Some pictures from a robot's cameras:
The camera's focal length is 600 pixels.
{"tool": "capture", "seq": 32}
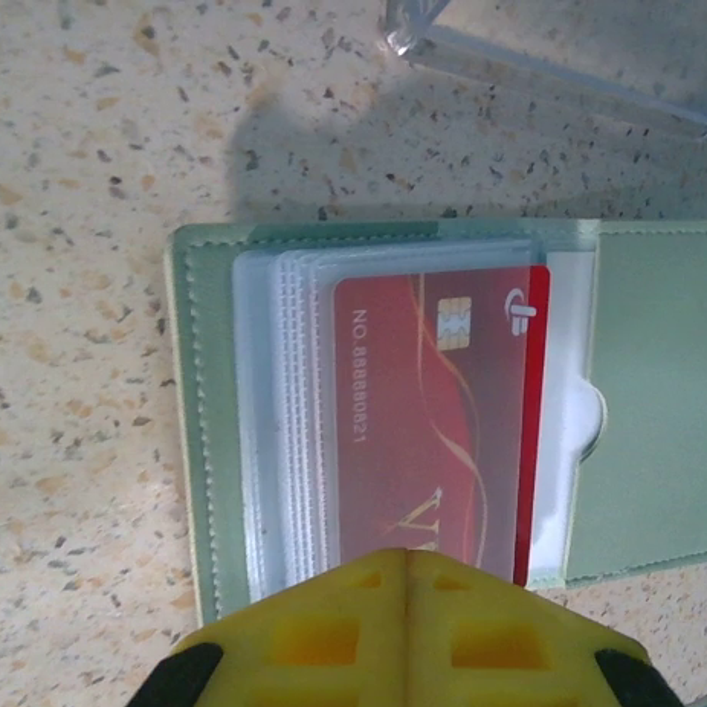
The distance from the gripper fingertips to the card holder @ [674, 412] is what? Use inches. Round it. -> About 4 inches.
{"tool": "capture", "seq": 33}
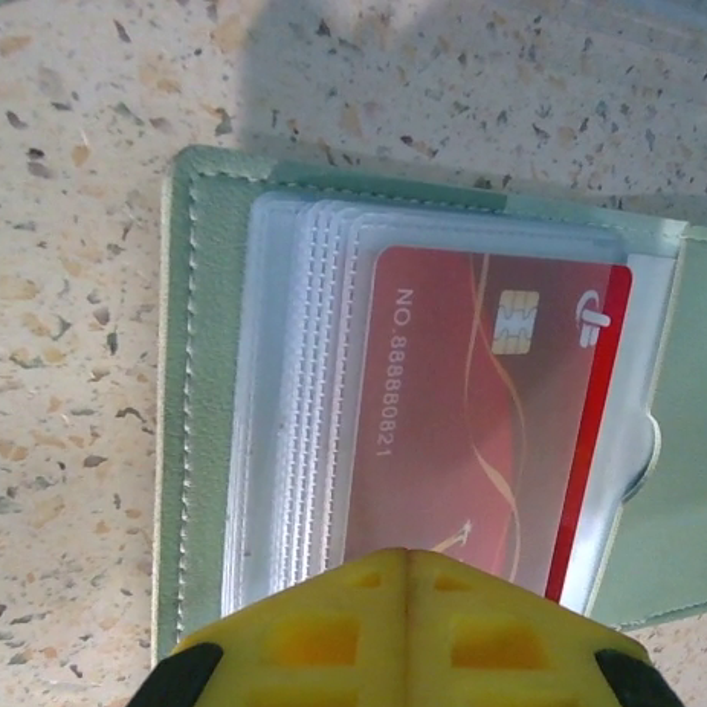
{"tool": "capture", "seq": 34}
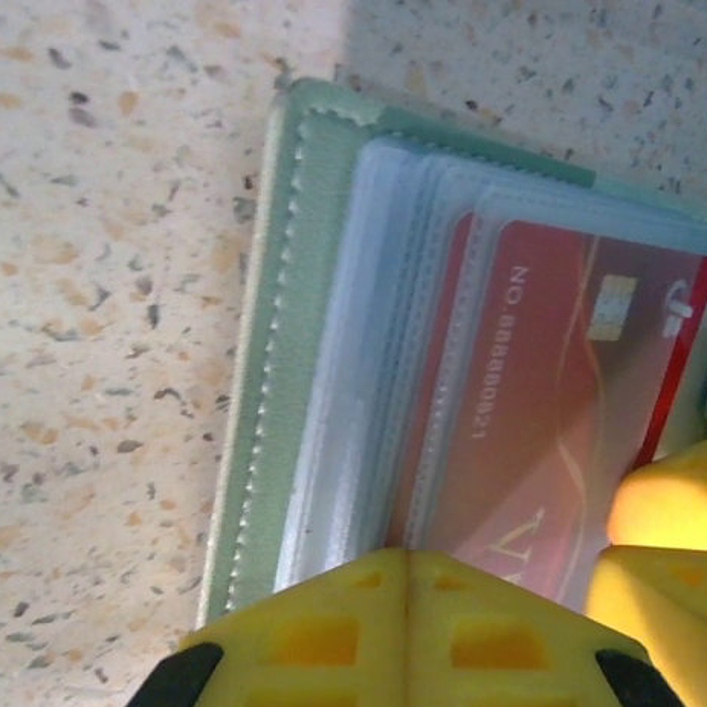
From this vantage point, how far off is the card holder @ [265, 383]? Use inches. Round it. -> About 3 inches.
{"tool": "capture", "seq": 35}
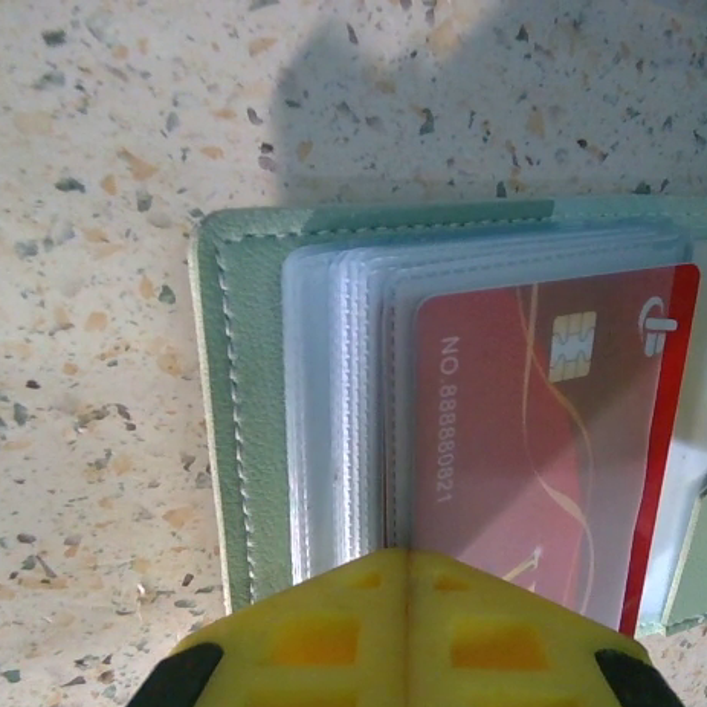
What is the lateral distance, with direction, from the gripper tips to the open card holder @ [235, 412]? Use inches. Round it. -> Left 1 inch.
